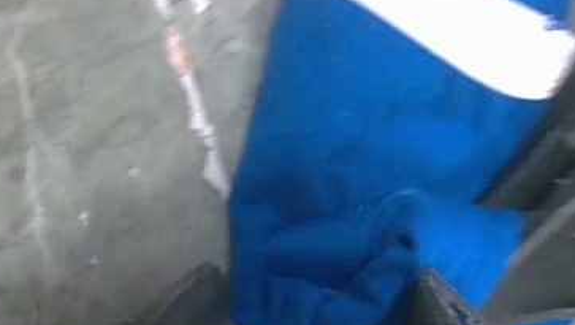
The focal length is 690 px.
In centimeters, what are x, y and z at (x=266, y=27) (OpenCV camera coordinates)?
(-0.4, -3.2, 16.4)

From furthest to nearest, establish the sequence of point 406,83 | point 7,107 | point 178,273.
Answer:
1. point 406,83
2. point 178,273
3. point 7,107

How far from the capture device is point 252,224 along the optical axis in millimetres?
157

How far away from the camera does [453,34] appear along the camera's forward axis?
7.13 inches

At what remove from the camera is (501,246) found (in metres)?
0.161

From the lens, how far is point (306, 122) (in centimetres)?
16.4

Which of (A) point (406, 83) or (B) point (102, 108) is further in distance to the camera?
(A) point (406, 83)

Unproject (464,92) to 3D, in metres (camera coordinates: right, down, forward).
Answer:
(0.047, -0.018, 0.180)

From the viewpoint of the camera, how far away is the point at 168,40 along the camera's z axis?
14.9 cm

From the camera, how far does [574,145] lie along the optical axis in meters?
0.177

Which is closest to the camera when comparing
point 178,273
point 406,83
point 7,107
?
point 7,107

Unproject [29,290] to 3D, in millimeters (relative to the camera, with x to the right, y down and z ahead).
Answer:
(-49, 25, 134)

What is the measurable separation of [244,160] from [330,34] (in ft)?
0.122

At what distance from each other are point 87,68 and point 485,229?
0.095m

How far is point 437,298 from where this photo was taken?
4.79 inches

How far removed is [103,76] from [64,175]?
0.021m

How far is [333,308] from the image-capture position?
141mm

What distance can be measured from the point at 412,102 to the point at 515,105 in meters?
0.033

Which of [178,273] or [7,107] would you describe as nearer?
[7,107]

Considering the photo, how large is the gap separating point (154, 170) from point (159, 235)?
0.55 inches

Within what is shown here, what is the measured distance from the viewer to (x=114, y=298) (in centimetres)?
14.4

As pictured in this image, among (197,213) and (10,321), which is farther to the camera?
(197,213)

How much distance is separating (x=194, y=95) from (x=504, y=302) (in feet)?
0.300
